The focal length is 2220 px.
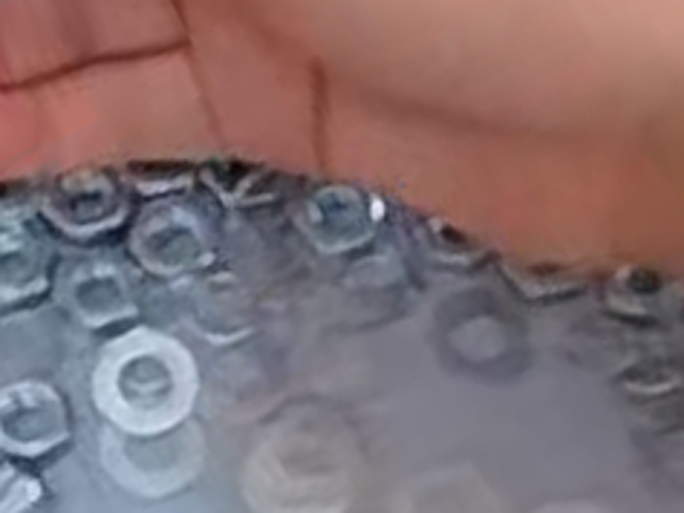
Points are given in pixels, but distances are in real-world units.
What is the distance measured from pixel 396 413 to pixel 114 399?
44 millimetres

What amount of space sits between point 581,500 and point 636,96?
0.277 ft

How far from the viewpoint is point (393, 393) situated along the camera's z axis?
1.140 feet

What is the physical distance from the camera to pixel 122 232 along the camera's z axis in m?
0.35

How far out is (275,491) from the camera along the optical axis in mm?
338

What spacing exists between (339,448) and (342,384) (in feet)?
0.04

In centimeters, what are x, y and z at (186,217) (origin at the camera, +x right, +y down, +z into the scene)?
(-2.5, -0.6, 35.2)

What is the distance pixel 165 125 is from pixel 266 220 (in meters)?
0.03

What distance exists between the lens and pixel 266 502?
338mm

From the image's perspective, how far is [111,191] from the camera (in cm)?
35.2

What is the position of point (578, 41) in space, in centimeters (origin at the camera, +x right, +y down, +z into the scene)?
(2.9, -2.6, 27.5)

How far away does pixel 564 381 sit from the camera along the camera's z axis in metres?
0.35

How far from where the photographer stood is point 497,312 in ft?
1.16

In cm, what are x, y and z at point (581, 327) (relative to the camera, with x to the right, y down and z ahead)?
(3.8, 1.1, 35.2)

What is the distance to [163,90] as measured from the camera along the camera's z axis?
1.085ft

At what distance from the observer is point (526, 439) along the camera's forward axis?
0.34 m
